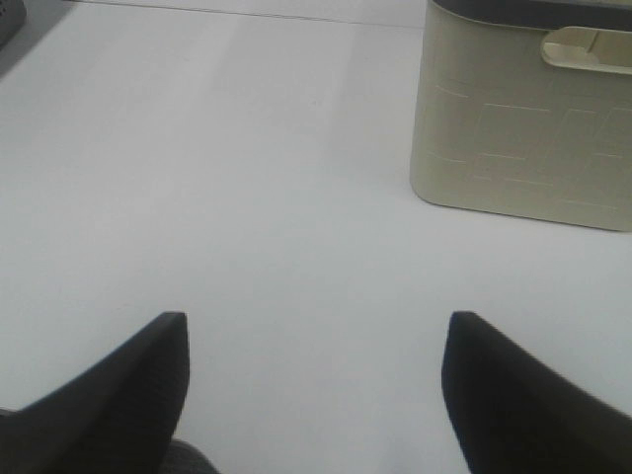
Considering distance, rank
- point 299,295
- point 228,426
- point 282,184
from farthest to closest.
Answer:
1. point 282,184
2. point 299,295
3. point 228,426

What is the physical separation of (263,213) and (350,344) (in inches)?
5.89

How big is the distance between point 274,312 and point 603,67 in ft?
0.94

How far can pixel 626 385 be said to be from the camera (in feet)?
1.18

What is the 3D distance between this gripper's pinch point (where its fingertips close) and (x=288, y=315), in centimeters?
27.7

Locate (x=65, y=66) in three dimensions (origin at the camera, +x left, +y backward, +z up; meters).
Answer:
(0.303, -0.604, 0.186)

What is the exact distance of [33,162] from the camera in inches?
19.66

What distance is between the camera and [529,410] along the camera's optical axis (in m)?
0.08

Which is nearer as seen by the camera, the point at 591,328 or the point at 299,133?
the point at 591,328

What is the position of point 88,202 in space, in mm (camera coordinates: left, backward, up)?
(213, -466, 16)

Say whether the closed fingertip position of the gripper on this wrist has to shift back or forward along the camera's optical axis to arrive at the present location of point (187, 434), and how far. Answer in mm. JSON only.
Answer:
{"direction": "forward", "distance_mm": 216}

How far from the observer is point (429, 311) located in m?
0.40

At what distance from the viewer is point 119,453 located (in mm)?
82

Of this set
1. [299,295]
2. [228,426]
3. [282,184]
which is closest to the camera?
[228,426]

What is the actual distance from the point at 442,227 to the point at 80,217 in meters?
0.33

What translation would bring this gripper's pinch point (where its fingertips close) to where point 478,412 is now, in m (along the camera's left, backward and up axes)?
(-0.032, 0.020, -0.007)

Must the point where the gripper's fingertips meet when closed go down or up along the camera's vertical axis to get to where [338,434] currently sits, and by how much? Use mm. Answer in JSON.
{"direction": "down", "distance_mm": 114}

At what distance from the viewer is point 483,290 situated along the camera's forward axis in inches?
16.08

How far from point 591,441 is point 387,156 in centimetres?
45.4

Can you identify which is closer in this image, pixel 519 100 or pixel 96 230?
pixel 519 100

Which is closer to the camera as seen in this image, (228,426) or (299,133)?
(228,426)

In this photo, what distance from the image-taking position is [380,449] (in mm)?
331

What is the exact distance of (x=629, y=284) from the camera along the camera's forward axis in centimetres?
41.2

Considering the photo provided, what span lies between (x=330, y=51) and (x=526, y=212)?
1.075ft

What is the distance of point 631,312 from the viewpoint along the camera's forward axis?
39.5 cm

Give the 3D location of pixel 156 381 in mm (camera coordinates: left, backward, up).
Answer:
(31, -97, -32)

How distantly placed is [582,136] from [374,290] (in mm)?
193
